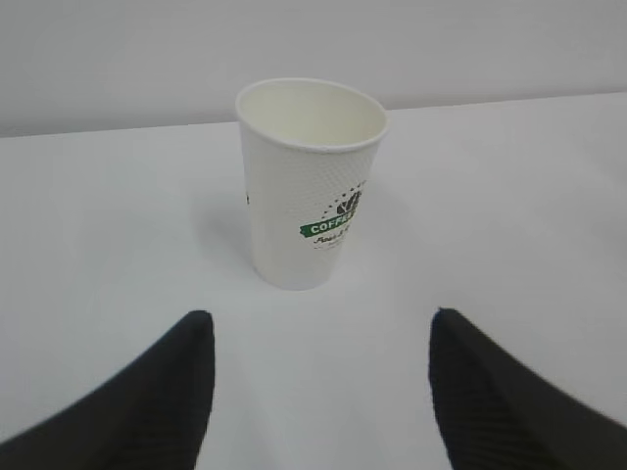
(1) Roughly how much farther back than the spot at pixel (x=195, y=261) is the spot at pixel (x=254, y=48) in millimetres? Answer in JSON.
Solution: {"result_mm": 151}
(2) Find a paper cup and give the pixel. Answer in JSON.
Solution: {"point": [312, 187]}
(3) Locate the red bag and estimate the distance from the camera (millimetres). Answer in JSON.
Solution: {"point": null, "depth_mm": null}
